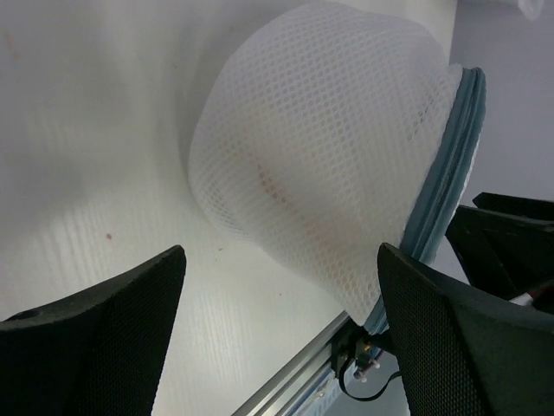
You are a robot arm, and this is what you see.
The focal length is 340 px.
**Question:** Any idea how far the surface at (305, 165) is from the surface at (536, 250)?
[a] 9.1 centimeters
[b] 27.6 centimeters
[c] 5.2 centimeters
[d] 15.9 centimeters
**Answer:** d

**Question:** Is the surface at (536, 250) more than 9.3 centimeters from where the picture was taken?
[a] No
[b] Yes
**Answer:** b

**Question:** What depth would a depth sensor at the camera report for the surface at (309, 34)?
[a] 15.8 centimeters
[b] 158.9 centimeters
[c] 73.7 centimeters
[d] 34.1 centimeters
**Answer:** a

